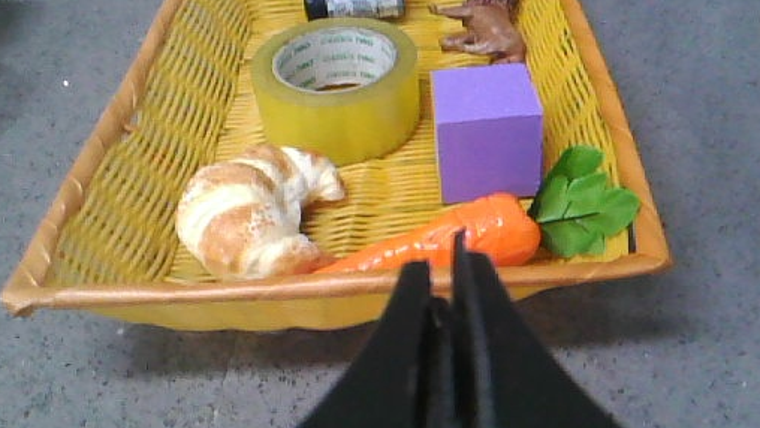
[request] Looking at the image, are the gripper's fingertips to the left or to the right of the purple block at (486, 130)?
[reply] left
[request] If the gripper stays where it is, which is farther from its fingertips, the croissant or the yellow basket at (109, 190)?
[reply] the yellow basket
[request] Is a 17 inches forward movement of the gripper going to overshoot the purple block at (486, 130) with the fingertips?
[reply] yes
[request] relative to the purple block at (486, 130), is the croissant down or up in the photo
[reply] down
